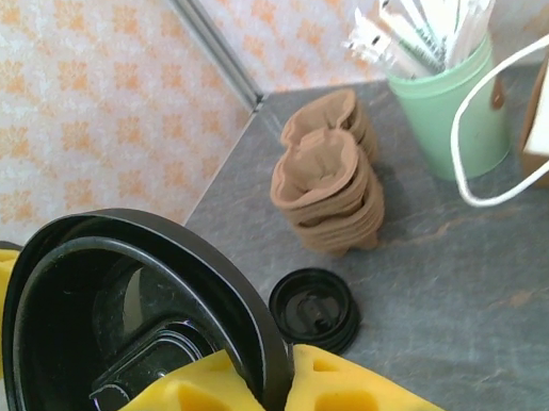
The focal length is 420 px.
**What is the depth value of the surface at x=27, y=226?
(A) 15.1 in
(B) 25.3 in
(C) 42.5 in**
(B) 25.3 in

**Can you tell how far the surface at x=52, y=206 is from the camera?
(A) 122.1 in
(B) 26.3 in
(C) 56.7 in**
(B) 26.3 in

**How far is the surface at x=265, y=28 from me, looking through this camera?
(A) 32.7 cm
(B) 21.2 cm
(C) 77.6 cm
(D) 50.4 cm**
(C) 77.6 cm

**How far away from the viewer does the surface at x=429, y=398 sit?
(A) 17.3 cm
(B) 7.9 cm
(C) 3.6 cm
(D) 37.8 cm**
(D) 37.8 cm

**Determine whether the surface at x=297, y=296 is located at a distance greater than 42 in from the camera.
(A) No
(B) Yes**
(A) No

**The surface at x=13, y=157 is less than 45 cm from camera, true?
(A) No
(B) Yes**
(A) No

